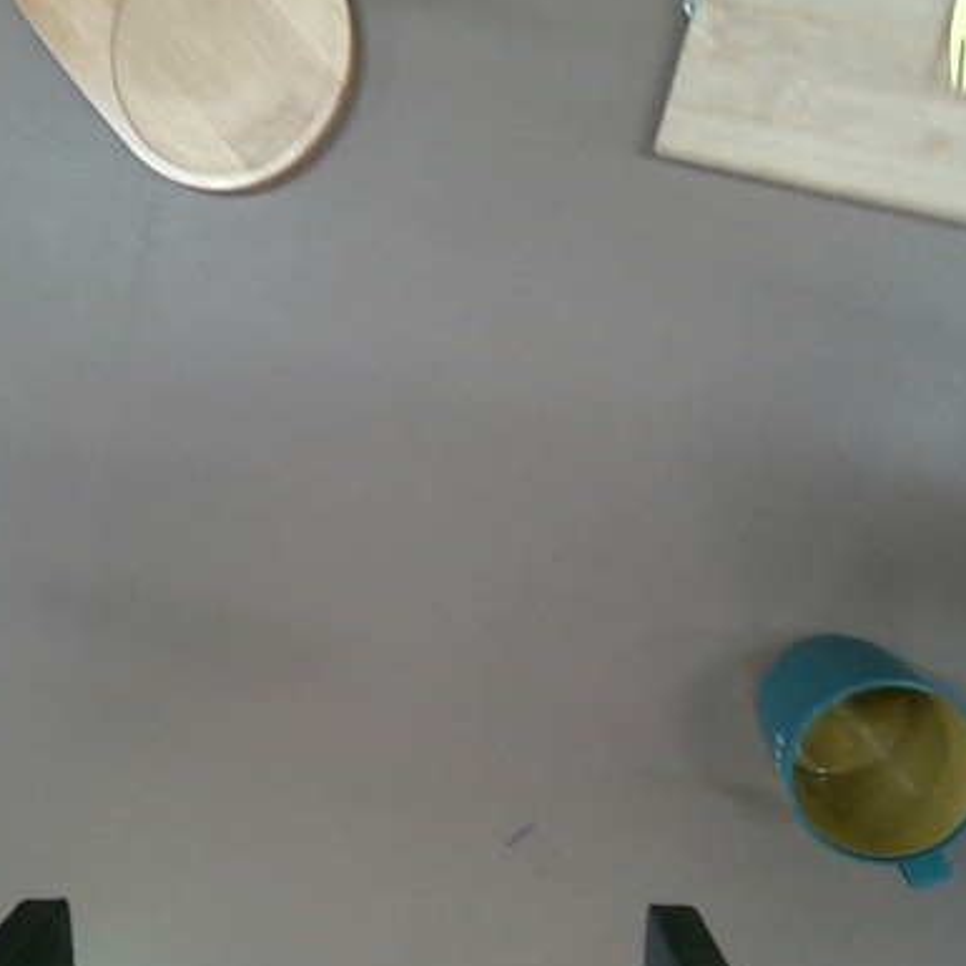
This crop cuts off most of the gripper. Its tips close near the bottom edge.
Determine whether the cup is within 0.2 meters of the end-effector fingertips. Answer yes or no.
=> no
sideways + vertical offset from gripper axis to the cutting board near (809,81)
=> right: 0.188 meters and up: 0.271 meters
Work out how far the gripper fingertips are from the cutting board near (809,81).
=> 0.447 meters
